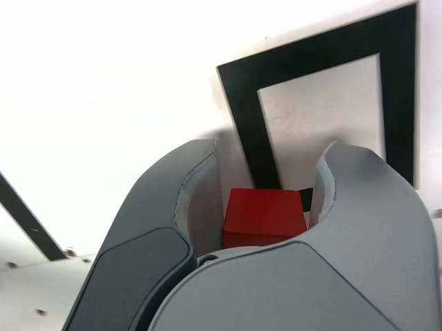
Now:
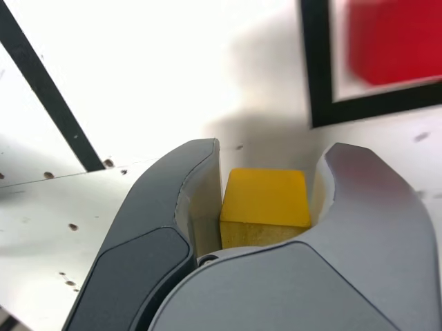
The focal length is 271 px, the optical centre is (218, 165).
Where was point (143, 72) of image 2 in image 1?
[92, 173]
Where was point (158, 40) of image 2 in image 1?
[102, 146]
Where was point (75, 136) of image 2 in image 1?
[35, 230]
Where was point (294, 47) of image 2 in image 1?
[233, 148]
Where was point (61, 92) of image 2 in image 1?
[16, 192]
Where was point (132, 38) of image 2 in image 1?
[78, 145]
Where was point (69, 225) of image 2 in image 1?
[36, 310]
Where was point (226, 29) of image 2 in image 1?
[165, 135]
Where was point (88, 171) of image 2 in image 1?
[50, 260]
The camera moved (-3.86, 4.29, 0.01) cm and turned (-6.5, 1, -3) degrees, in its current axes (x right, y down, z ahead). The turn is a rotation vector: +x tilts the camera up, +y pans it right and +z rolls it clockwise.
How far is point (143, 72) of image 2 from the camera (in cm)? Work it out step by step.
In image 1: (92, 173)
Lens distortion: small
Without the rotation = (92, 173) rotated by (6.5, -1, 3) degrees = (86, 135)
Parallax in y = 135 - 72 = 63 px
Pixels from centre = 135 - 165 = -30 px
Depth = (focal length · move down - pixels from centre · move ahead) / parallax = (271 · 4.29 - (-30) · 0.01) / 63 = (1162.59 - (-0.3)) / 63 = 1162.89 / 63 = 18.5 cm
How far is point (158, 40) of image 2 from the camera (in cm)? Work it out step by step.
In image 1: (102, 146)
Lens distortion: small
Without the rotation = (102, 146) rotated by (6.5, -1, 3) degrees = (96, 108)
Parallax in y = 108 - 40 = 68 px
Pixels from centre = 108 - 165 = -57 px
Depth = (focal length · move down - pixels from centre · move ahead) / parallax = (271 · 4.29 - (-57) · 0.01) / 68 = (1162.59 - (-0.57)) / 68 = 1163.16 / 68 = 17.1 cm
